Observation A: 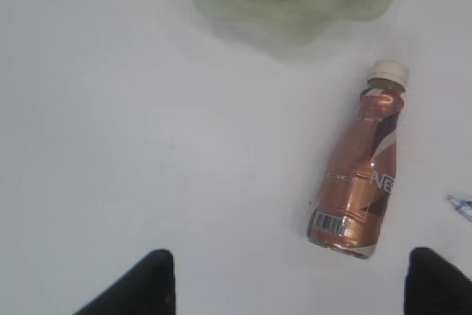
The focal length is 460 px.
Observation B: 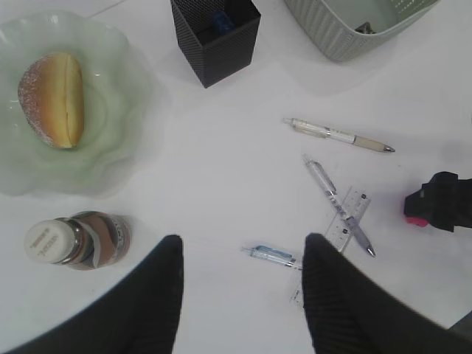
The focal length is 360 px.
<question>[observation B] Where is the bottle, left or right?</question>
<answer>Left</answer>
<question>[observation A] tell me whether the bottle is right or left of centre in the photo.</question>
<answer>Right</answer>
